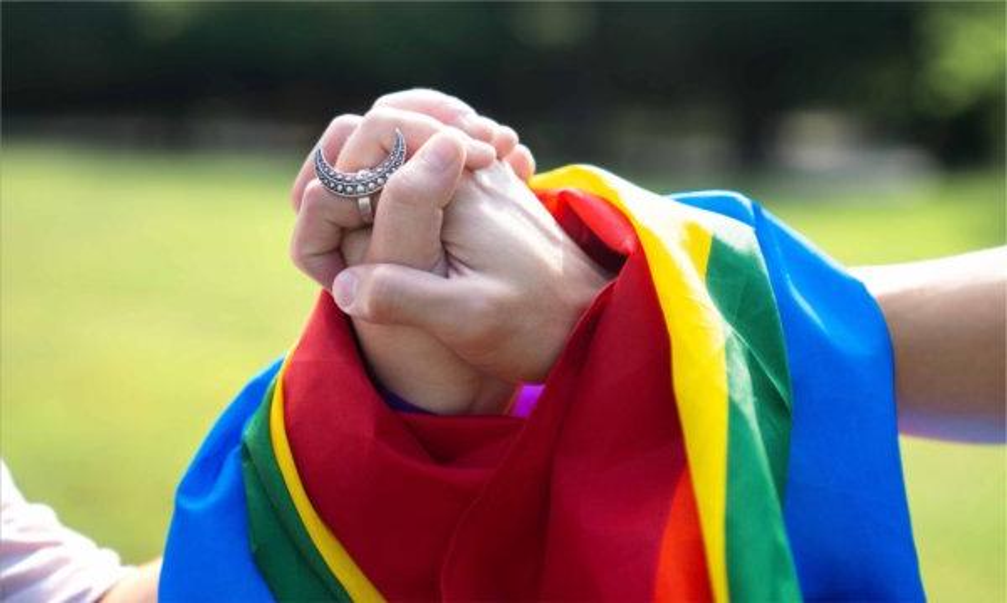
I need the width of the silver ring located at (x=361, y=177). Answer in centimetres.
Answer: Approx. 2.7cm.
Along the viewing direction, how far away is the silver ring located at (x=361, y=177)? Answer in centimetres.
Answer: Approx. 59.6cm.
